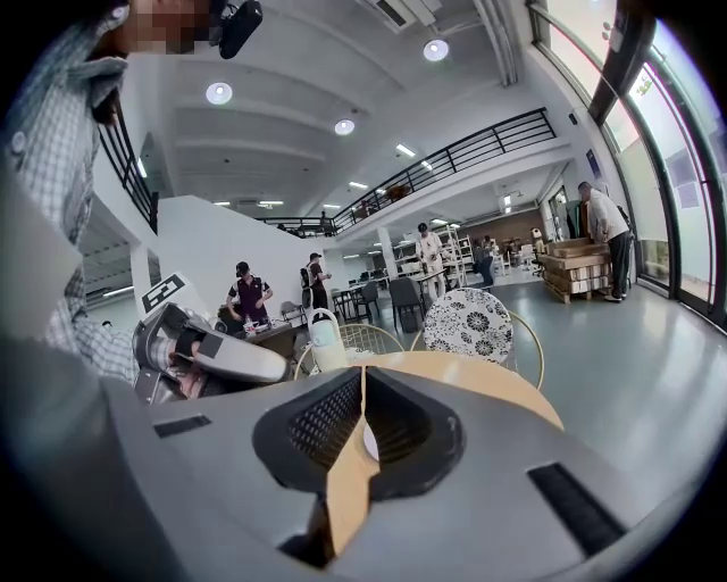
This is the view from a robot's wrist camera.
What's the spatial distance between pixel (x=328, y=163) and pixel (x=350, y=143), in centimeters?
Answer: The segment joining pixel (x=328, y=163) and pixel (x=350, y=143) has a length of 98.4 centimeters.
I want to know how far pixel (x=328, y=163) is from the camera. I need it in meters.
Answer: The estimated depth of pixel (x=328, y=163) from the camera is 4.821 meters.
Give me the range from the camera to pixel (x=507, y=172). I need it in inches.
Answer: From where the picture was taken, pixel (x=507, y=172) is about 99.5 inches away.
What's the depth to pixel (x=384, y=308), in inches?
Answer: The distance between the lens and pixel (x=384, y=308) is 164.5 inches.
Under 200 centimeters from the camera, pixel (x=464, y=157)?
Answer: no
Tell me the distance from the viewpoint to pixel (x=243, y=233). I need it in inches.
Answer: The range from the camera to pixel (x=243, y=233) is 122.6 inches.
